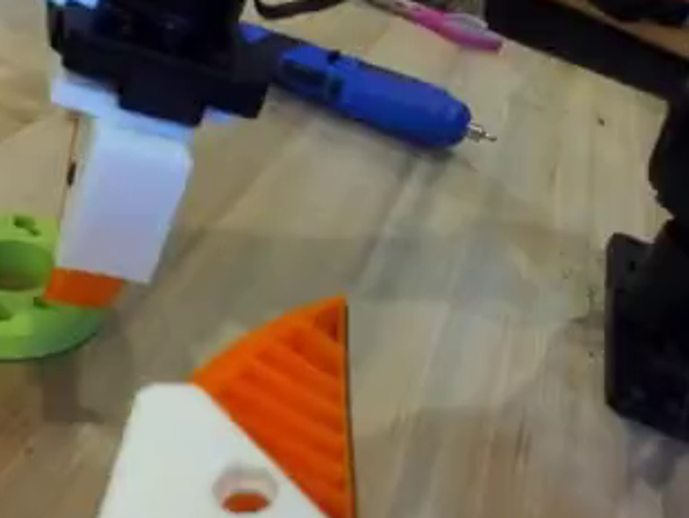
- Which is the more faraway one, the surface at column 54, row 318 or the surface at column 175, row 141?
= surface at column 54, row 318
- Range to the surface at column 625, row 398? Use cm. A rough figure will do.
= 44
- What's the depth to the surface at column 335, row 358? Use cm. A rough figure will do.
= 14
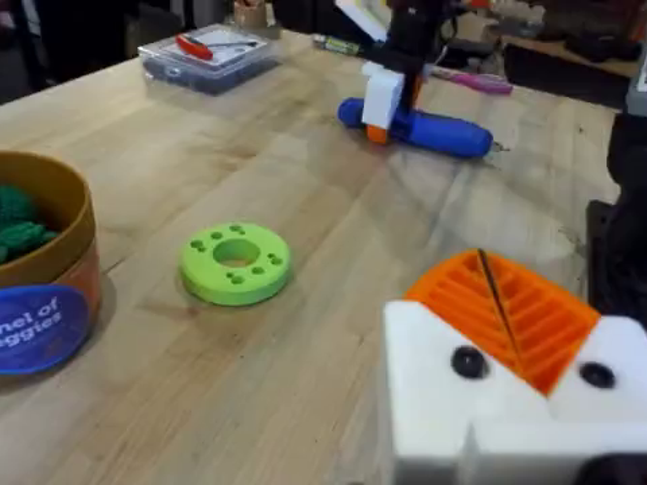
- Which is the more faraway one, the surface at column 492, row 34 or the surface at column 266, row 383?
= surface at column 492, row 34
- Range to the surface at column 285, row 158? Use cm. A rough figure will do.
= 58
- What's the depth to the surface at column 316, row 160? Use cm. A rough figure will do.
= 59
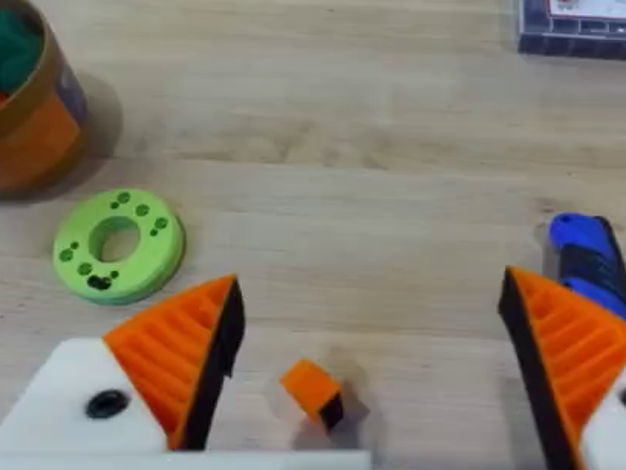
- Which is the more faraway one, the surface at column 586, row 190 or the surface at column 394, row 452?
= surface at column 586, row 190
- Range to the surface at column 71, row 172? Use cm. A rough figure will do.
= 48
- What's the depth to the surface at column 493, row 366? Use cm. A rough figure will do.
= 38
